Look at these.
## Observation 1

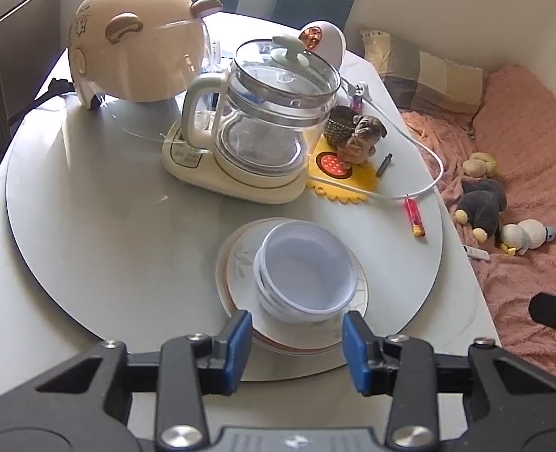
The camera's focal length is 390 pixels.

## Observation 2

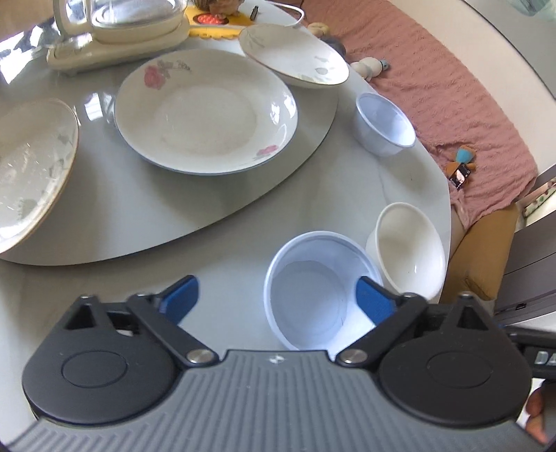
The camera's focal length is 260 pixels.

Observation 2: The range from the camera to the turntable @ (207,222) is 22.9 cm.
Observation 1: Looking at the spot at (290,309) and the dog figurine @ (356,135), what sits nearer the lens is the spot at (290,309).
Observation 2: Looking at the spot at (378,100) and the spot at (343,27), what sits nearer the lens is the spot at (378,100).
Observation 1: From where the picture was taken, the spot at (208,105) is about 58.6 cm away.
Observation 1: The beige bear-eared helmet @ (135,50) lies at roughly 52.5 cm from the camera.
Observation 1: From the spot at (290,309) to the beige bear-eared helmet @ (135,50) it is 43.0 cm.
